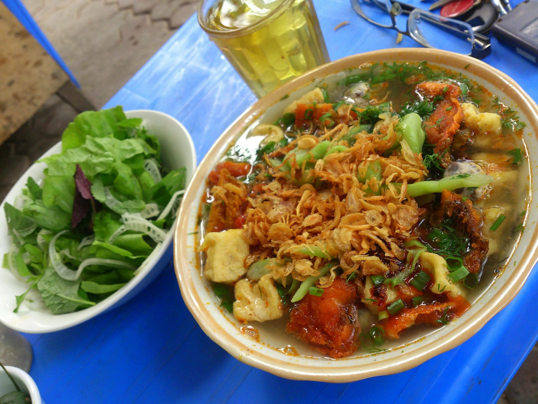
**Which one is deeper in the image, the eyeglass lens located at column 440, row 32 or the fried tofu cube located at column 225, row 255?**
The eyeglass lens

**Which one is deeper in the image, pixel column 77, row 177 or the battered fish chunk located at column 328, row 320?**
Pixel column 77, row 177

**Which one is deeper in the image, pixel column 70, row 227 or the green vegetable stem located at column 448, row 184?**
Pixel column 70, row 227

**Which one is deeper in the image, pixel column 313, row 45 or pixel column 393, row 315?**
Pixel column 313, row 45

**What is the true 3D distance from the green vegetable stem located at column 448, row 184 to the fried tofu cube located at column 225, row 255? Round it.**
13 cm

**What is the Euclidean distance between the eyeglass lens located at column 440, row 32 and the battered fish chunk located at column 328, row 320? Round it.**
23 cm

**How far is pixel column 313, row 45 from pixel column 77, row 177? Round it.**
19 cm

